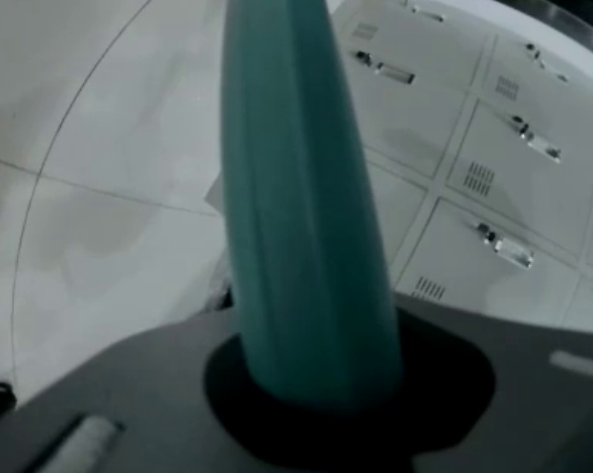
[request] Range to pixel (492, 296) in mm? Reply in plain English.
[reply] It's roughly 389 mm from the lens.
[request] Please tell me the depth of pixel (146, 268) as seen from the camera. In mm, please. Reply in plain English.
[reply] Maybe 544 mm.
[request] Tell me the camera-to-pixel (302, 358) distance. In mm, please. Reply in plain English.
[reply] Roughly 74 mm from the viewpoint.
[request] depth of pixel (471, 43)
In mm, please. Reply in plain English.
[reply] Estimated at 375 mm.
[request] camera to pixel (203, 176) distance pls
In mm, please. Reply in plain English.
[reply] Estimated at 537 mm.
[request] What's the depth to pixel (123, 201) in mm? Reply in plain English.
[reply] The camera is 397 mm from pixel (123, 201).
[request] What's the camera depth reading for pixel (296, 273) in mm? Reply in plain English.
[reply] Its depth is about 75 mm.
